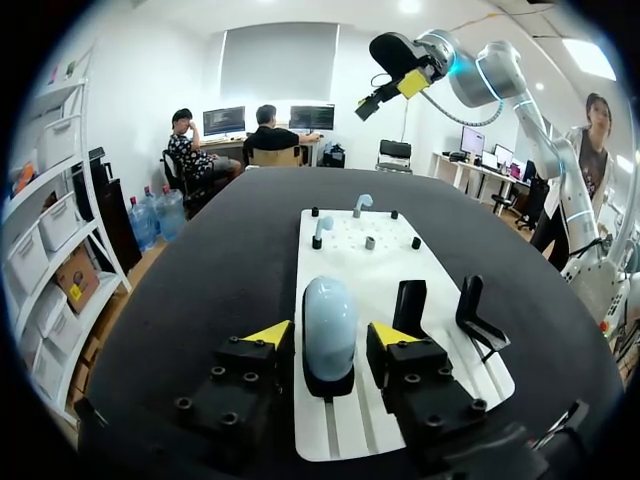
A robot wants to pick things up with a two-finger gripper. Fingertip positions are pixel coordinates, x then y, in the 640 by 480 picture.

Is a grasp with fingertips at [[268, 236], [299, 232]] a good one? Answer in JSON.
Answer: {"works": false, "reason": "misses"}

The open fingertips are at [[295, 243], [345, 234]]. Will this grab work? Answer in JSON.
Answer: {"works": true}

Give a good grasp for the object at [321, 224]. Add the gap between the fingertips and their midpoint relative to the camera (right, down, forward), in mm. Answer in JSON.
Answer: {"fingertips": [[302, 243], [341, 236]], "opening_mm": 46, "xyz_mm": [-8, -5, 232]}

